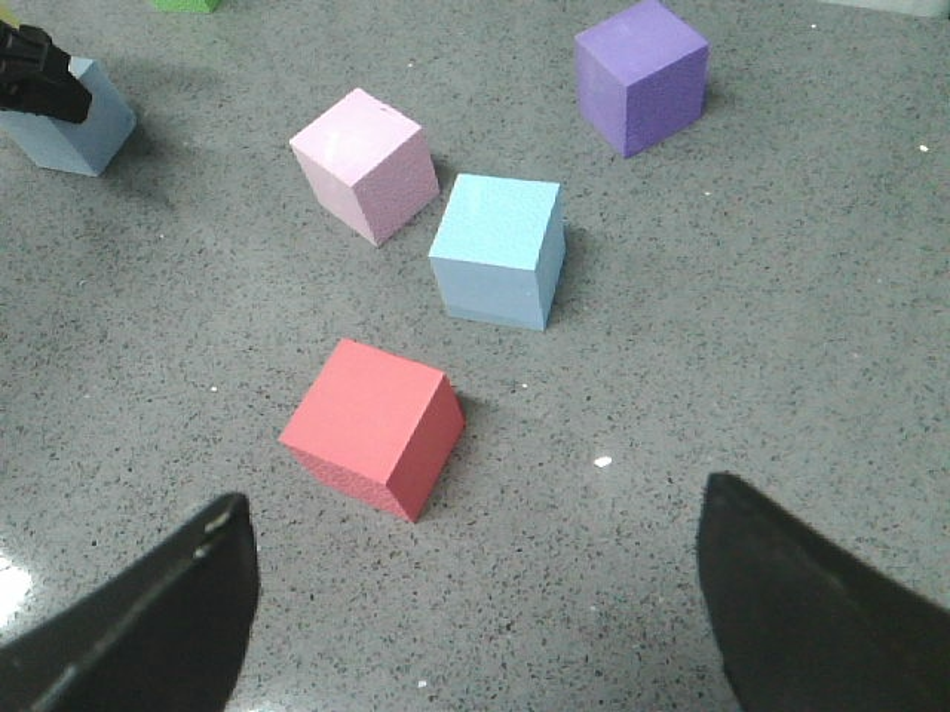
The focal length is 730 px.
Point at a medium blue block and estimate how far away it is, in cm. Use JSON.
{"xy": [496, 255], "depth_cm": 38.3}
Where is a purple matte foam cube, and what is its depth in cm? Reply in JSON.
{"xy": [641, 60], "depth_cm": 44.5}
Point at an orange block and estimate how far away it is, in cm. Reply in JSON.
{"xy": [377, 423], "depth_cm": 34.6}
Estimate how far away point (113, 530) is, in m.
0.41
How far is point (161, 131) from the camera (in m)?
0.57
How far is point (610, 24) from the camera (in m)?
0.47
